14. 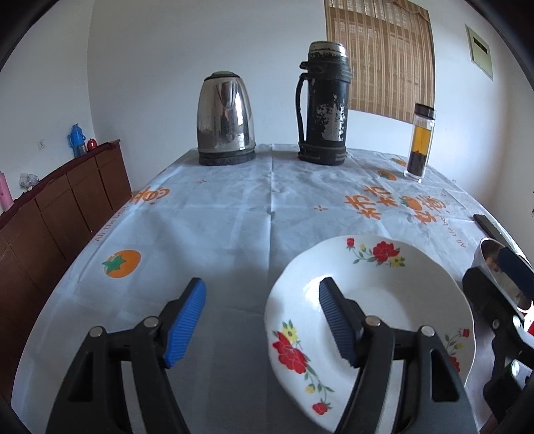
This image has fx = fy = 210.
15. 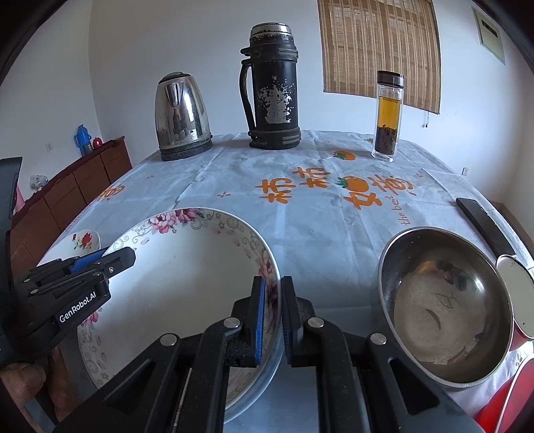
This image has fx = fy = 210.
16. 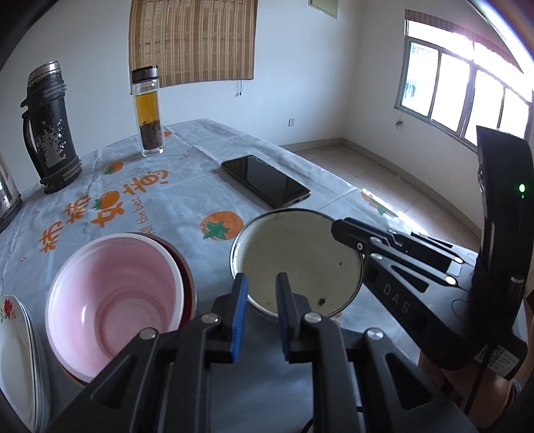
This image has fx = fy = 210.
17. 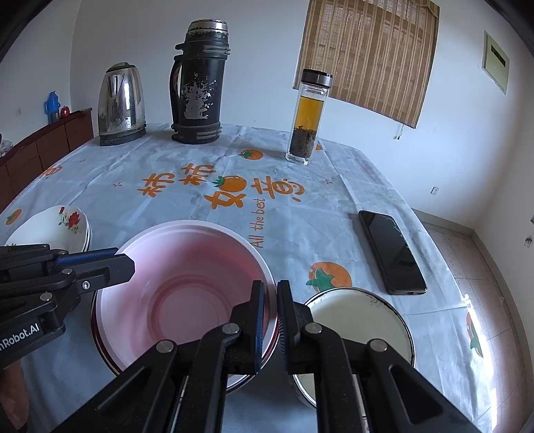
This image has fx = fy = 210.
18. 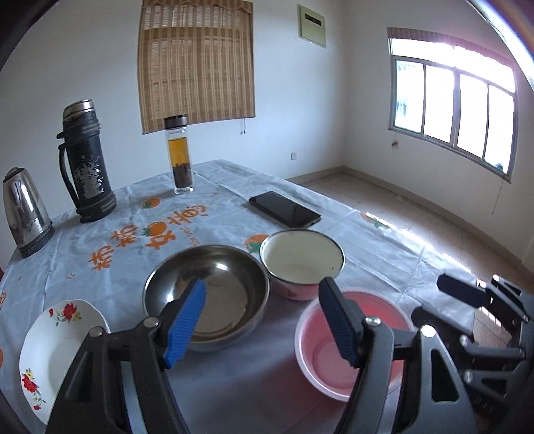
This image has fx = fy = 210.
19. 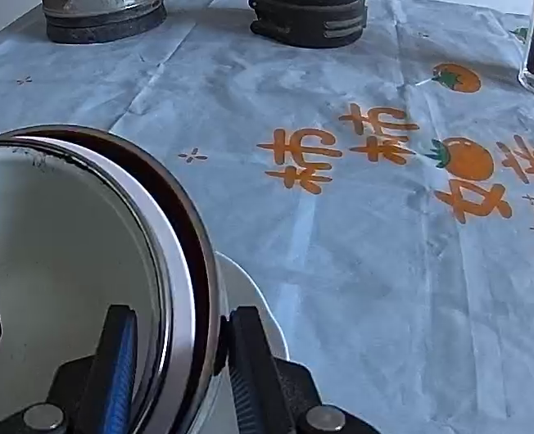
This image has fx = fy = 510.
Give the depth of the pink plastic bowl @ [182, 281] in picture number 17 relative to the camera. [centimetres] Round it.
16 cm
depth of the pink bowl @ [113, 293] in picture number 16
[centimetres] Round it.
14 cm
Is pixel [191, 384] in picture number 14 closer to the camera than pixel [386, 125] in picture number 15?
Yes
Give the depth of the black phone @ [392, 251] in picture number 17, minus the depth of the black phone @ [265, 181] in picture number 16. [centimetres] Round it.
-5 cm
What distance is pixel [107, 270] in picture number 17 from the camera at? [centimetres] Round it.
10 cm
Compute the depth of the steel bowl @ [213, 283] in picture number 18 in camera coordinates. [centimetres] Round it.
22 cm
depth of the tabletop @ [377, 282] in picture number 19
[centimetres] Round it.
28 cm
